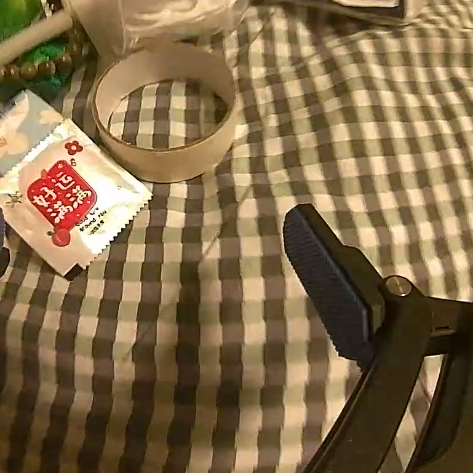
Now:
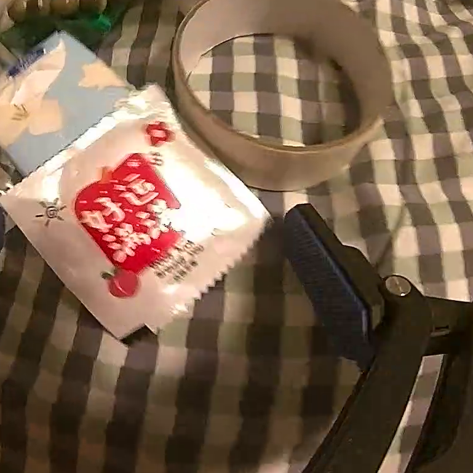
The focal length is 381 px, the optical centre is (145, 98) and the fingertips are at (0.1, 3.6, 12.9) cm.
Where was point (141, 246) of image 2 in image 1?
[68, 213]
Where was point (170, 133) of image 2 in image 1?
[80, 146]
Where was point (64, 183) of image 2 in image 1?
[21, 181]
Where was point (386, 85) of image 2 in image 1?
[250, 107]
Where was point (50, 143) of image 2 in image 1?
[16, 159]
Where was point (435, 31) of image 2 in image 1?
[302, 61]
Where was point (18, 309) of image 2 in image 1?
[3, 268]
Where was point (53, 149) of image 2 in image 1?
[18, 161]
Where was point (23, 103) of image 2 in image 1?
[4, 136]
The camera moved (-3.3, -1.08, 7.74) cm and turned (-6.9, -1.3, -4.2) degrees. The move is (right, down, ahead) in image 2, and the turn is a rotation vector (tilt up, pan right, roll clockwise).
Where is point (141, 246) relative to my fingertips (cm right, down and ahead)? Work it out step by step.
Same point in image 1: (68, 213)
Lens distortion: small
Without the rotation = (68, 213) rotated by (6.9, 1.3, 4.2) degrees = (73, 159)
Parallax in y = 159 - 246 = -87 px
Pixels from centre = 159 - 98 = 61 px
Depth = (focal length · move down - pixels from centre · move ahead) / parallax = (381 · (-1.08) - 61 · 7.74) / (-87) = (-411.48 - 472.14) / (-87) = -883.62 / (-87) = 10.2 cm
Right of the camera ≈ -0.1 cm
Down from the camera ≈ 4.2 cm
Offset = (right, down, depth) - fingertips = (-0.1, 4.2, 10.2) - (0.1, 3.6, 12.9) = (-0.2, 0.6, -2.7) cm
Would closing now pinch that exact spot? maybe
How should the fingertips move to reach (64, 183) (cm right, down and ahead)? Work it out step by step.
Same point in image 1: (21, 181)
Lens distortion: small
Without the rotation = (21, 181) rotated by (6.9, 1.3, 4.2) degrees = (29, 125)
Parallax in y = 125 - 183 = -58 px
Pixels from centre = 125 - 98 = 27 px
Depth = (focal length · move down - pixels from centre · move ahead) / parallax = (381 · (-1.08) - 27 · 7.74) / (-58) = (-411.48 - 208.98) / (-58) = -620.46 / (-58) = 10.7 cm
Right of the camera ≈ -2.4 cm
Down from the camera ≈ 2.5 cm
Offset = (right, down, depth) - fingertips = (-2.4, 2.5, 10.7) - (0.1, 3.6, 12.9) = (-2.5, -1.1, -2.2) cm
Would closing now pinch that exact spot? maybe
